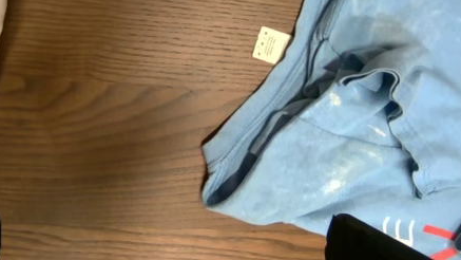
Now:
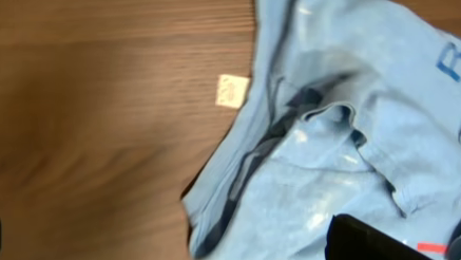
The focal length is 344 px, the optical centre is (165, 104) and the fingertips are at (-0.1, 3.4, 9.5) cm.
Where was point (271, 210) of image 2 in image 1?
[290, 170]
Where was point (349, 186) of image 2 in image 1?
[372, 158]
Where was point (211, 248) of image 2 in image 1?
[224, 197]
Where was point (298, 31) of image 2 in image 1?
out of view
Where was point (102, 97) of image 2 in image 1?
[139, 30]
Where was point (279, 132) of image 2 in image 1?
[312, 94]
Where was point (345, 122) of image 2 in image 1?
[383, 92]
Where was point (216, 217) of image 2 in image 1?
[234, 167]
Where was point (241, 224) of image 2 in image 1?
[257, 178]
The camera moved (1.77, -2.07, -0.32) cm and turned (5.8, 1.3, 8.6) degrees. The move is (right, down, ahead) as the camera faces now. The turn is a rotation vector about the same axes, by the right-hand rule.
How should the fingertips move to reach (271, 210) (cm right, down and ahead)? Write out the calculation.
Match in image 1: (290, 170)
Lens distortion: small
With the camera's turn undone = (290, 170) rotated by (-5.8, -1.3, -8.6) degrees = (295, 187)
Shift in x = 295 − 271 = 24 px
Pixels from centre = 295 − 165 = 130 px
Depth = (focal length × move right − pixels from centre × move ahead) / shift = (344 × 1.77 − 130 × (-0.32)) / 24 = (608.88 − (-41.6)) / 24 = 650.48 / 24 = 27.1 cm
Right of the camera = (x − centre x) × depth / focal length = (271 − 165) × 27.1 / 344 = 8.4 cm
Down from the camera = (y − centre y) × depth / focal length = (210 − 104) × 27.1 / 344 = 8.4 cm
From the fingertips = (right, down, depth) − fingertips = (8.4, 8.4, 27.1) − (-0.1, 3.4, 9.5) = (8.5, 5.0, 17.6) cm
Between the fingers? no
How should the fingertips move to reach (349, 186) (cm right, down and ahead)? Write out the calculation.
Match in image 1: (372, 158)
Lens distortion: small
With the camera's turn undone = (372, 158) rotated by (-5.8, -1.3, -8.6) degrees = (373, 162)
Shift in x = 373 − 349 = 24 px
Pixels from centre = 373 − 165 = 208 px
Depth = (focal length × move right − pixels from centre × move ahead) / shift = (344 × 1.77 − 208 × (-0.32)) / 24 = (608.88 − (-66.56)) / 24 = 675.44 / 24 = 28.1 cm
Right of the camera = (x − centre x) × depth / focal length = (349 − 165) × 28.1 / 344 = 15.0 cm
Down from the camera = (y − centre y) × depth / focal length = (186 − 104) × 28.1 / 344 = 6.7 cm
From the fingertips = (right, down, depth) − fingertips = (15.0, 6.7, 28.1) − (-0.1, 3.4, 9.5) = (15.1, 3.3, 18.6) cm
Between the fingers? no
